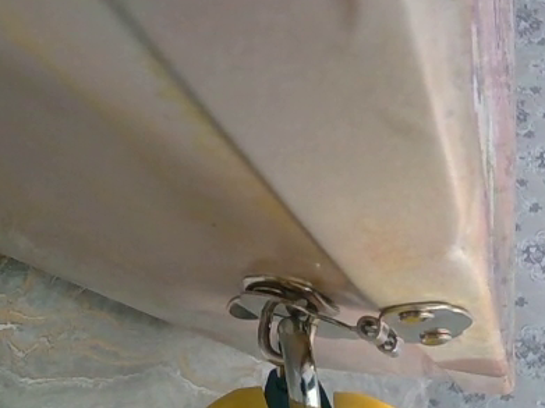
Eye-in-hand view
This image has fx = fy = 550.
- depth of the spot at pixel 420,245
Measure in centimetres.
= 6.8
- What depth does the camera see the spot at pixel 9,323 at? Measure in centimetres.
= 13.6
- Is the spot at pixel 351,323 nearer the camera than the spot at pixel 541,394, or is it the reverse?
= spot at pixel 351,323
